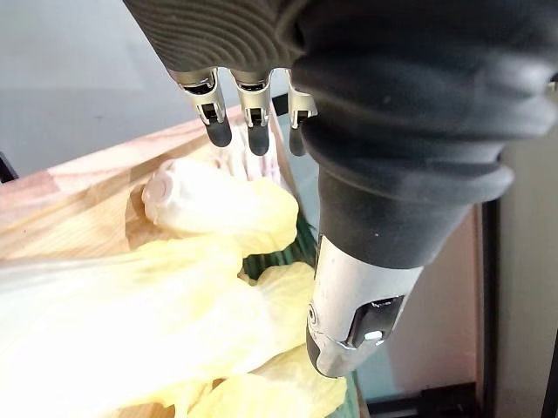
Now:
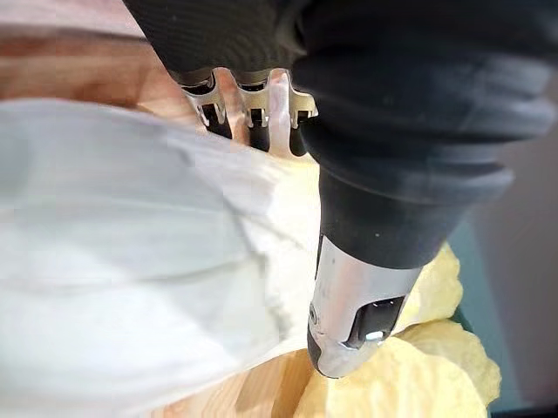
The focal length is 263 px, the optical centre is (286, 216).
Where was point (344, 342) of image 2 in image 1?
on the gripper
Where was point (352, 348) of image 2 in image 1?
on the gripper
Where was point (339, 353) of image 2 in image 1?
on the gripper
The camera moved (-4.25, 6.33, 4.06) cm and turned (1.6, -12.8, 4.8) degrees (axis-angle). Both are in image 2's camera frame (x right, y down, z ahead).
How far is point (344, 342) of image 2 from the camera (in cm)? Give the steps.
In image 1: it moves with the camera, so can't triangulate
Estimated depth: about 9.4 cm
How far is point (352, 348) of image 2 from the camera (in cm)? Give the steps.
In image 1: it moves with the camera, so can't triangulate
Estimated depth: about 9.4 cm
